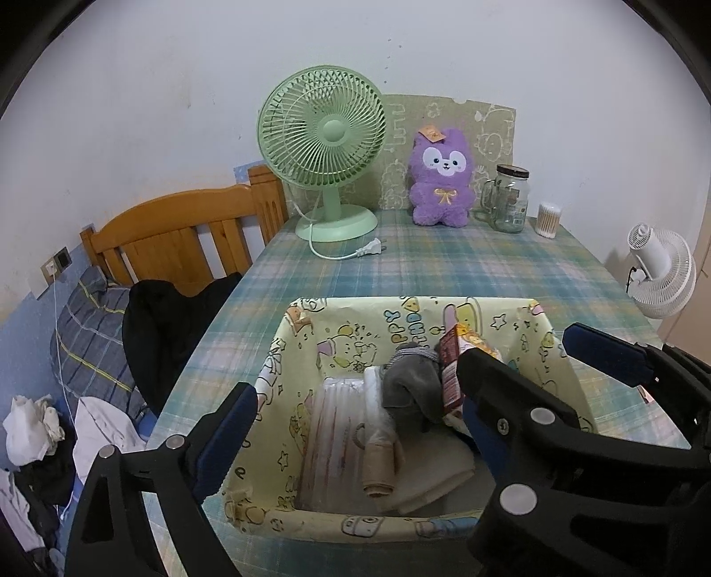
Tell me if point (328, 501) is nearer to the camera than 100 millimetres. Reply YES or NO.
NO.
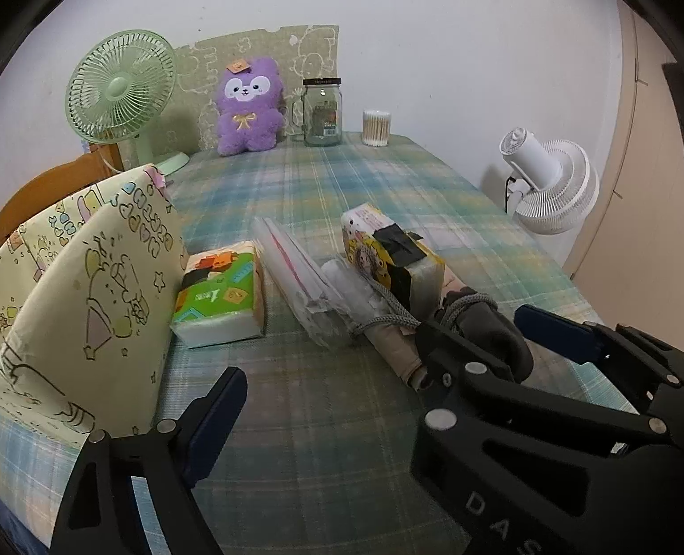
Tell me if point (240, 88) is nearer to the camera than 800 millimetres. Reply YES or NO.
YES.
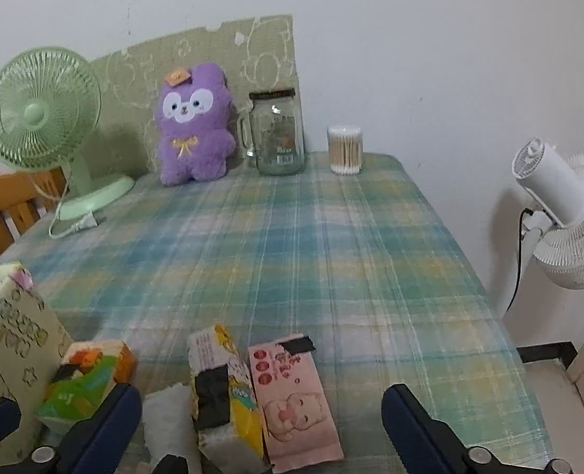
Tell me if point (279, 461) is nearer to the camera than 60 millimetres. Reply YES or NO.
NO.
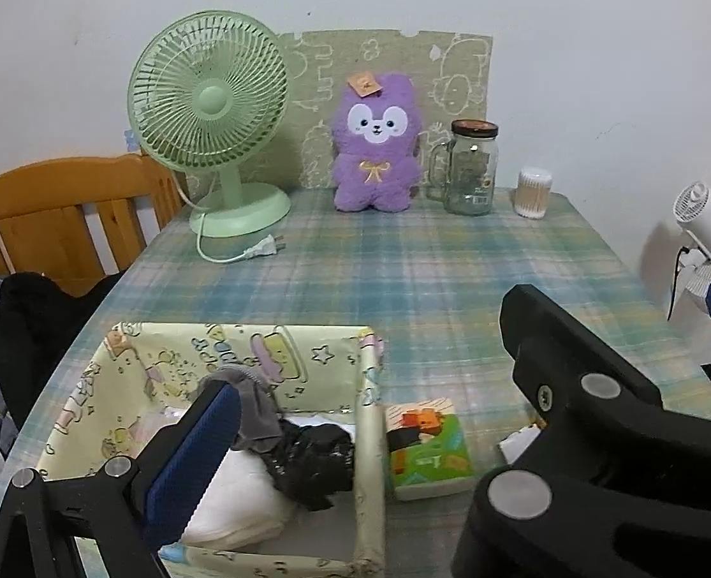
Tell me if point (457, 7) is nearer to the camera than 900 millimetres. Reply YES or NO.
YES.
